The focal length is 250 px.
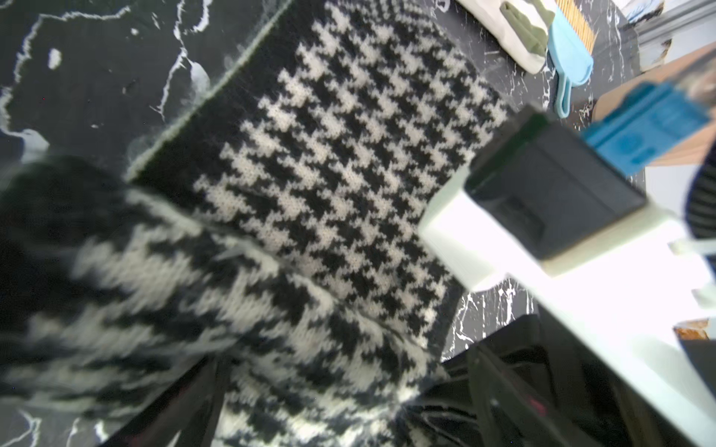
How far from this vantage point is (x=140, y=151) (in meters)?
0.119

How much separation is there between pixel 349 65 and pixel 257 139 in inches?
3.23

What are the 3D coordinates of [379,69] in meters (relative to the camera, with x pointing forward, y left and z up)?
(0.182, -0.021, 0.102)

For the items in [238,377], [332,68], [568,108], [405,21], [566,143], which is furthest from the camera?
[568,108]

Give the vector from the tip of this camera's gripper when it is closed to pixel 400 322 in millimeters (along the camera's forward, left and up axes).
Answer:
(82, -35, -18)

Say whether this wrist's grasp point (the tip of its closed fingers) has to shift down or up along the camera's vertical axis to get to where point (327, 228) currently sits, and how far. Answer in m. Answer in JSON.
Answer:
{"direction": "up", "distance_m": 0.045}

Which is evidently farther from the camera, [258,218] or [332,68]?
[332,68]

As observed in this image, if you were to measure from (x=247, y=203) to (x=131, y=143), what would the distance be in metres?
0.057

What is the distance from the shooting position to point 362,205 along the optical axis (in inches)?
6.67

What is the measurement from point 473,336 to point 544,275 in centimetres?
19.3

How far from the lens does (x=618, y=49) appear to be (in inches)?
17.58

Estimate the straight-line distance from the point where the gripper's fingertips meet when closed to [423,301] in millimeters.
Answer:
108

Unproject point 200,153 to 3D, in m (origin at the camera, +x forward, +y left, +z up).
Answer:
(0.130, 0.078, 0.032)

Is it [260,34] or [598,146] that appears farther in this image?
[260,34]

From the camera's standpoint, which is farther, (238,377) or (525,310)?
(525,310)

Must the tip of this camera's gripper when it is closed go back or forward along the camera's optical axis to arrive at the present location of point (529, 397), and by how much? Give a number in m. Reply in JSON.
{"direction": "back", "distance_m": 0.027}

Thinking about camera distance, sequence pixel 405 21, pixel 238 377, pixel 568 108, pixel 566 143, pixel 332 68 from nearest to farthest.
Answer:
pixel 566 143
pixel 238 377
pixel 332 68
pixel 405 21
pixel 568 108

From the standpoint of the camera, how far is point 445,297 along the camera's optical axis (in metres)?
0.198

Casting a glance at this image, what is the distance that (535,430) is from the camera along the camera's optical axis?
65mm

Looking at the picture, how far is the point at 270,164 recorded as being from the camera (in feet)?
0.474

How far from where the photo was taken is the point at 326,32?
0.539 feet

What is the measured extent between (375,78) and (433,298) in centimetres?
15.9

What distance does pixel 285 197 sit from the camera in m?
0.147

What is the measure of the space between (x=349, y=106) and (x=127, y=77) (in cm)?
11.7

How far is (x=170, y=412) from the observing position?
6.4 cm

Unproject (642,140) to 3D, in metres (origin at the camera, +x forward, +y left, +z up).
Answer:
(0.057, -0.067, 0.017)
